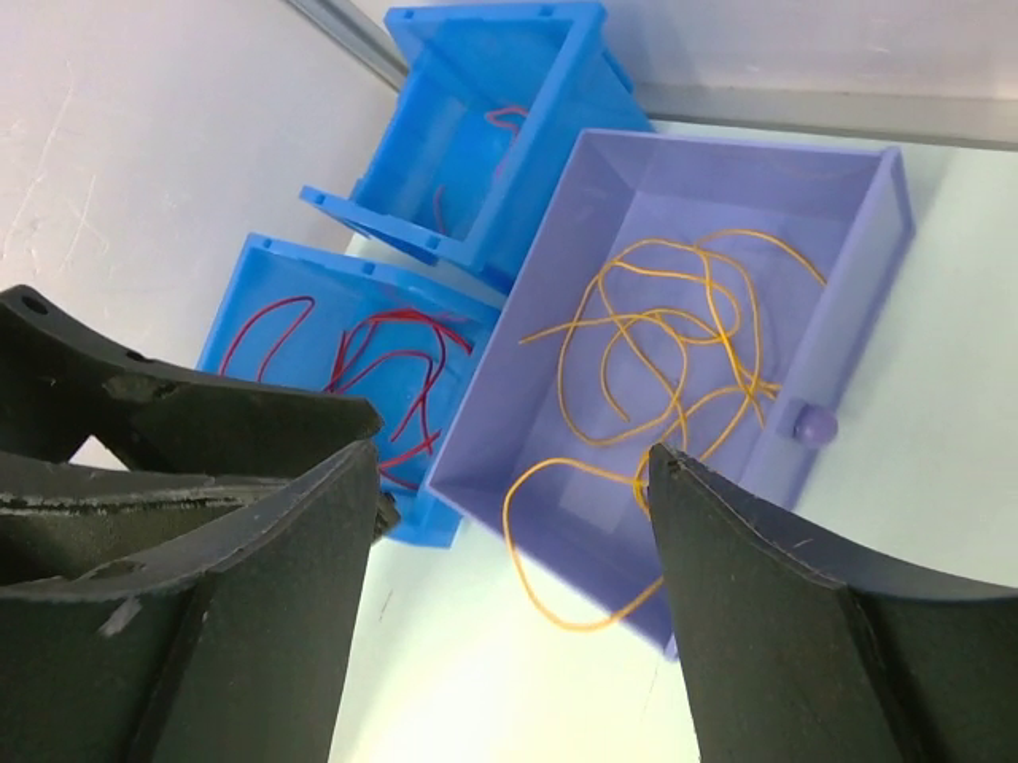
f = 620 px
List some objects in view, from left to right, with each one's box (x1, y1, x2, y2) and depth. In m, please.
blue plastic bin: [199, 234, 498, 547], 0.527 m
red string: [220, 296, 472, 490], 0.543 m
blue plastic bin: [302, 3, 652, 292], 0.484 m
purple plastic bin: [426, 130, 915, 610], 0.304 m
yellow string: [503, 229, 826, 633], 0.358 m

